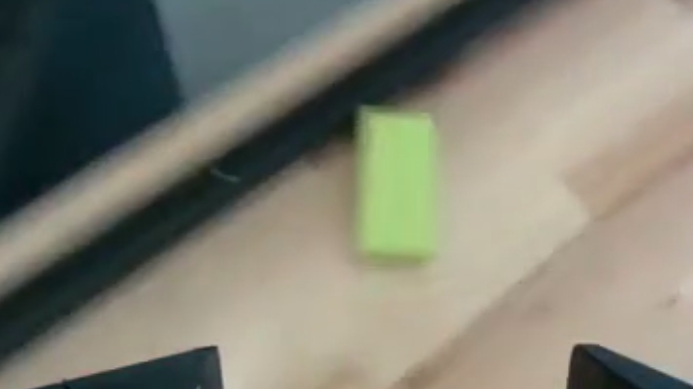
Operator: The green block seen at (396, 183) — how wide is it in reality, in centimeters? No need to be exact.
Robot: about 3 cm
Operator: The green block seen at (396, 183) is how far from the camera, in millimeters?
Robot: about 263 mm
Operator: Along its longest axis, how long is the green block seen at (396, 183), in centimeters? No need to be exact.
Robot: about 7 cm
